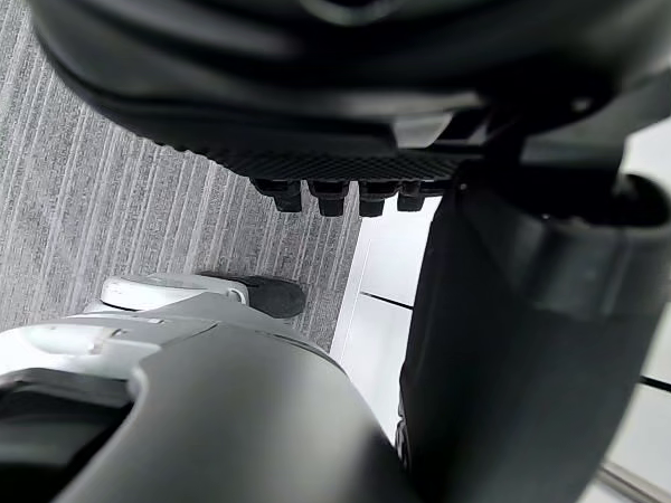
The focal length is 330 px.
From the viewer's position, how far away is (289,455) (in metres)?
0.059

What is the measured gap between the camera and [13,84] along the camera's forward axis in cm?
52.1

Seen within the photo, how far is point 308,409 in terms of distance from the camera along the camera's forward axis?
71mm

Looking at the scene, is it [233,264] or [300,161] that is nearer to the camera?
[300,161]

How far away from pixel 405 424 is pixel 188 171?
0.591m

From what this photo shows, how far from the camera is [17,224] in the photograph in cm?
52.7

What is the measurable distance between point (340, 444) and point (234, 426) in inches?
0.83

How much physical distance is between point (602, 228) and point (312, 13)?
1.70 inches

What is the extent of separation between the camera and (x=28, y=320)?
0.532 m

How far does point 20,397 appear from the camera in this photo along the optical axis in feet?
0.205

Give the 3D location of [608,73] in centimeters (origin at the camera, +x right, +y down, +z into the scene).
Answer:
(3.5, -2.3, 4.2)

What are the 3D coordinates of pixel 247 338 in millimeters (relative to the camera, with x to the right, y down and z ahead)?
(-25, 25, 96)

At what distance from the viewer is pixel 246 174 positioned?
0.090 metres

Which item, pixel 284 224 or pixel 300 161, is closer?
pixel 300 161

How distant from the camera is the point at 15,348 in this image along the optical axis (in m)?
0.111

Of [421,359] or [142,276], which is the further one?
[142,276]

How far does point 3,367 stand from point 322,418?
4.38 inches

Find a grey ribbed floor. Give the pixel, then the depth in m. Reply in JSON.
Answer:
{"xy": [111, 205], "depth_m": 0.551}
